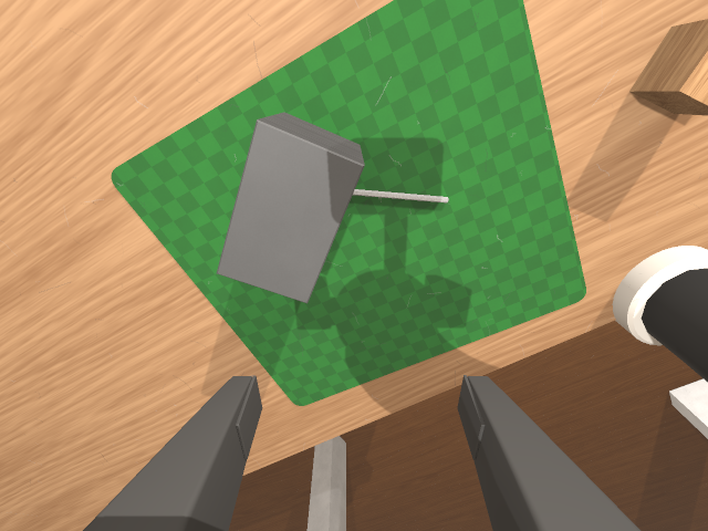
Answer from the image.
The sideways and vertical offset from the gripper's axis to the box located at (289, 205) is 3.7 cm to the left and 4.3 cm up.
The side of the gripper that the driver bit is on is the right.
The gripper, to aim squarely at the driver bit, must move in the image up.
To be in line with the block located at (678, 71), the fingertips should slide 18.6 cm to the right.
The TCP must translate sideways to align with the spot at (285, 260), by 4.1 cm to the left.
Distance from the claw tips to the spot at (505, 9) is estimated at 23.6 cm.
